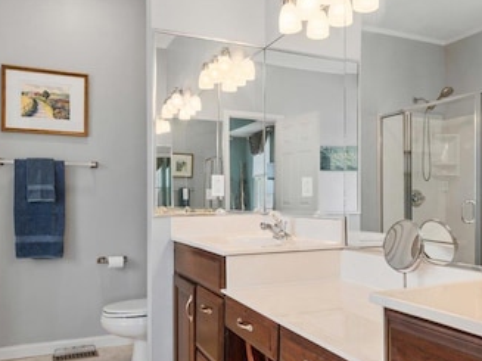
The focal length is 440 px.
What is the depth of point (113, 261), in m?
3.244
